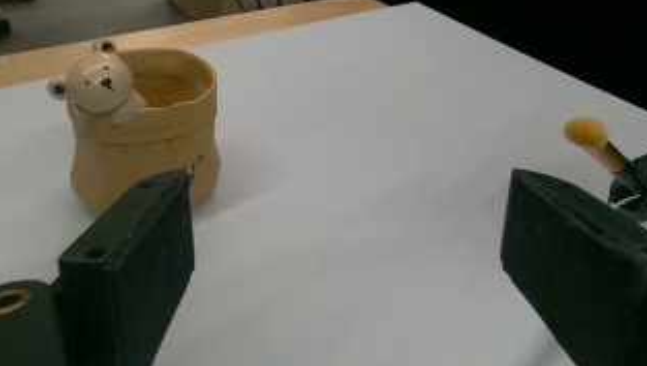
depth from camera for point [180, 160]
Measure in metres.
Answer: 0.239 metres
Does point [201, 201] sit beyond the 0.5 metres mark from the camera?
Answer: no
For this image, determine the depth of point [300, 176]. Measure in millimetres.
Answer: 312 millimetres
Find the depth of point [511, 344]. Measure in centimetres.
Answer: 24.0 centimetres
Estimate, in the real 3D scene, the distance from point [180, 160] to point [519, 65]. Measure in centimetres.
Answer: 42.4 centimetres
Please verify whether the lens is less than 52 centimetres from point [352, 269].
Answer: yes
